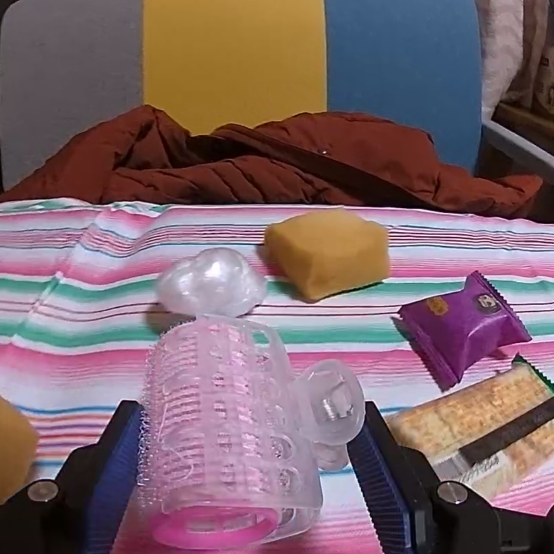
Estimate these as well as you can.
### If y counts upward from the bottom of the image, does max(y of the cracker packet at (485, 434), y of the purple snack packet at (455, 329)) equal the y of the cracker packet at (485, 434)?
no

### If the purple snack packet at (455, 329) tows the yellow sponge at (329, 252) behind it, which way is the pair heading in the image, right or left?
right

### The purple snack packet at (455, 329) sits toward which compass direction, east or west, if this photo was taken with the camera level and looking south?
west

### Is it true or false that the cracker packet at (485, 434) lies on the side of the yellow sponge opposite the left?
true

### Suppose the lens is sharp at the distance of the yellow sponge. Is the cracker packet at (485, 434) blurry from being in front of the focus or behind the focus?
in front of the focus

### Would the yellow sponge need a longer hook than the cracker packet at (485, 434) to pull it in to the camera?
yes

